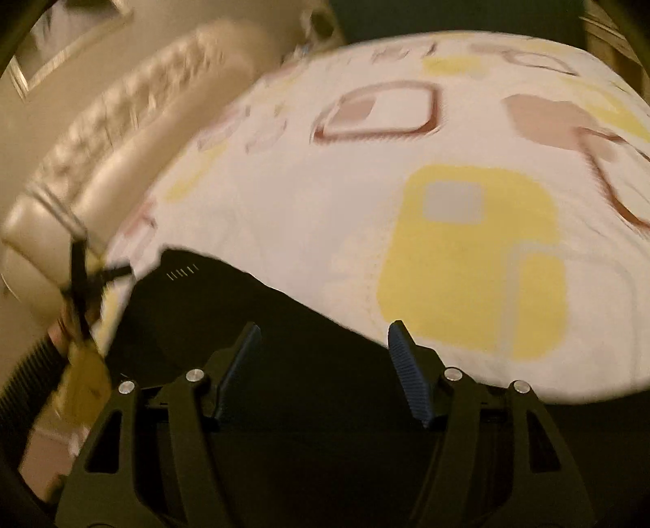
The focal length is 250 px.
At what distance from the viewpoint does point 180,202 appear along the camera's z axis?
55.8 centimetres

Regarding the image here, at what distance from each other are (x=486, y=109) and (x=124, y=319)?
0.721 meters

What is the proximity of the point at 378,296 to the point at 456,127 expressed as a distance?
0.914ft

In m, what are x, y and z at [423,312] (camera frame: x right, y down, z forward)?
(0.078, 0.040, 0.184)

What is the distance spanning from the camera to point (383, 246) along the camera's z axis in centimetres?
23.4

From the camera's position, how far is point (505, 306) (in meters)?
0.155

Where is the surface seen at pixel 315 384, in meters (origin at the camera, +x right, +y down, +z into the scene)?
(-0.008, 0.094, 0.176)

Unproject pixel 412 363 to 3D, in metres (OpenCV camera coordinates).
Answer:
(0.033, 0.038, 0.083)

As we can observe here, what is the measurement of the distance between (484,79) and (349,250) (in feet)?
1.640

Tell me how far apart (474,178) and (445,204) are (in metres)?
0.053

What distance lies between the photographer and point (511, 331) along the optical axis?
0.468 feet

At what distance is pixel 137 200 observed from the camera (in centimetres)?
82.3

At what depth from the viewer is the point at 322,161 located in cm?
36.3

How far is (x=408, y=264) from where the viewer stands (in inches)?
8.34

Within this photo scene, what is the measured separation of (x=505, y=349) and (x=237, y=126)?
89.9 centimetres

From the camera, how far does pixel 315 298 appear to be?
0.766 feet

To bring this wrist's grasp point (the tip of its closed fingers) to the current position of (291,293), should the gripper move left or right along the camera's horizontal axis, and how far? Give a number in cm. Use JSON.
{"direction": "left", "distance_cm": 3.5}

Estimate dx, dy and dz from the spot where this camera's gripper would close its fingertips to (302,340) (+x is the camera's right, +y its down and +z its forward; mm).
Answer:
(-21, 30, 76)

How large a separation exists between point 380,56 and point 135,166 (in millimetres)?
1072

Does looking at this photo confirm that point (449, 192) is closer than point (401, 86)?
Yes

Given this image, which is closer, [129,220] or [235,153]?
[235,153]

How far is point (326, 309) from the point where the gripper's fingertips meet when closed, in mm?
93

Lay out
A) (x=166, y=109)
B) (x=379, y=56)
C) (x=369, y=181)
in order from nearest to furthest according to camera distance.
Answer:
(x=369, y=181) < (x=379, y=56) < (x=166, y=109)

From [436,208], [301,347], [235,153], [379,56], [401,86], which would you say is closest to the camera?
[301,347]

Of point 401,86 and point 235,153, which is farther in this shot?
point 235,153

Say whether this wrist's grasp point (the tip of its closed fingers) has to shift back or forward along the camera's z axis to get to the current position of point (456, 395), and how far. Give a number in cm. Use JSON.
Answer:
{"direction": "back", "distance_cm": 6.8}

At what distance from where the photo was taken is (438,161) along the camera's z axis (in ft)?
0.869
